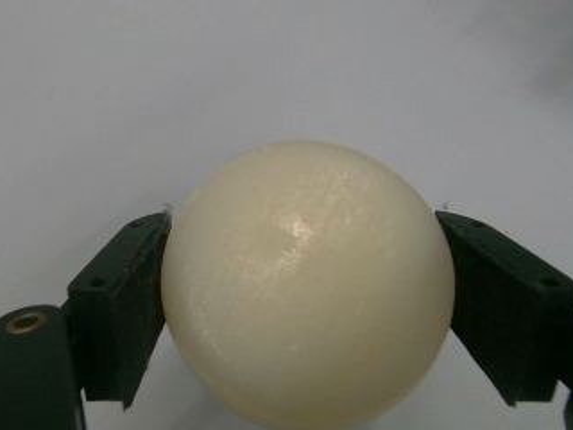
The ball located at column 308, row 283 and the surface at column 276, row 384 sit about 1.9 cm from each other.
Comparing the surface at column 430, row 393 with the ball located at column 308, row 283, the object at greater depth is the surface at column 430, row 393.
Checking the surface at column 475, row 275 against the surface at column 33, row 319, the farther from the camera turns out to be the surface at column 475, row 275.
